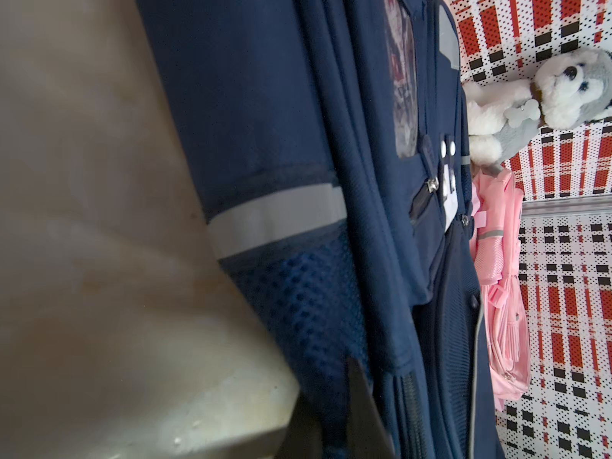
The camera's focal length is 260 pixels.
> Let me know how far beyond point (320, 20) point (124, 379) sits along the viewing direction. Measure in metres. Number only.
0.023
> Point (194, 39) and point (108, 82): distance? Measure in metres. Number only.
0.049
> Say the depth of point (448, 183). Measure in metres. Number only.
0.242
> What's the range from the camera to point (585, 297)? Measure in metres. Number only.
0.601
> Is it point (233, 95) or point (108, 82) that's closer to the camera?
point (233, 95)
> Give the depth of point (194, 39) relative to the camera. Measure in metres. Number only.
0.069
